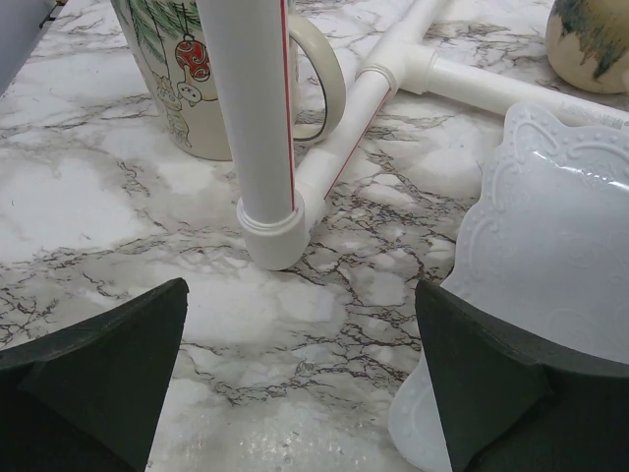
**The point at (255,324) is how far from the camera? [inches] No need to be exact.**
About 8 inches.

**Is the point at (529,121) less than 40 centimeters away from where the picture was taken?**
Yes.

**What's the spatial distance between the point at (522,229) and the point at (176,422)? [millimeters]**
About 223 millimeters.

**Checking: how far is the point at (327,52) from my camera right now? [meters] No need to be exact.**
About 0.19 meters.

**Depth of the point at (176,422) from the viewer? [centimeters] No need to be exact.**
About 18 centimeters.

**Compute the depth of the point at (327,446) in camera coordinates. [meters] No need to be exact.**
About 0.18 meters.

